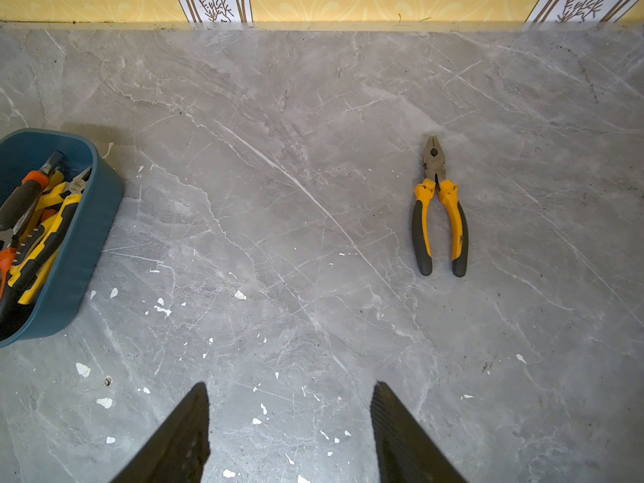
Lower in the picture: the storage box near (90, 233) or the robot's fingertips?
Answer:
The robot's fingertips.
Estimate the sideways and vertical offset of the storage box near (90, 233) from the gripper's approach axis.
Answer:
246 millimeters left; 55 millimeters down.
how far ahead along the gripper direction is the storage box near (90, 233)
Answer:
246 millimeters.
